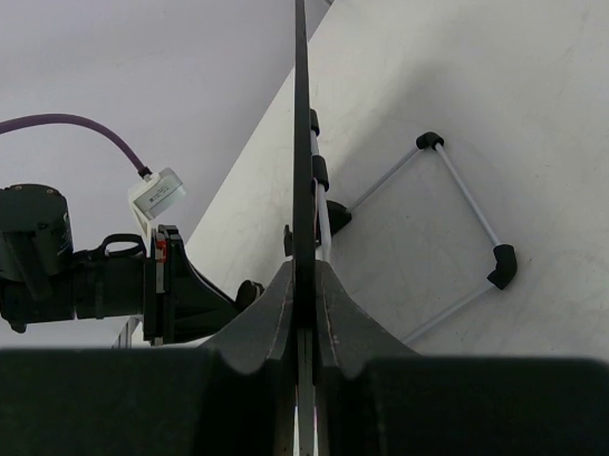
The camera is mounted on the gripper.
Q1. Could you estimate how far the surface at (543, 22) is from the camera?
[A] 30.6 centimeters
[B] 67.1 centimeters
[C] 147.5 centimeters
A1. A

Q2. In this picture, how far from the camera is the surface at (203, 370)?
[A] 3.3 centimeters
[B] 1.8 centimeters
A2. A

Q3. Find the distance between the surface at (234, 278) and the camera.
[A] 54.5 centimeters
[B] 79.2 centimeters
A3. A

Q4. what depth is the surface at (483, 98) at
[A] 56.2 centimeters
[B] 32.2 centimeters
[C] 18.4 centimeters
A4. B

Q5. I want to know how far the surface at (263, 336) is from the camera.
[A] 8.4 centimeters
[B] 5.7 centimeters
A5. A

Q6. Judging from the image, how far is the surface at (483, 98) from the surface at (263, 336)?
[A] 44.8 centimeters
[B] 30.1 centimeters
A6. B

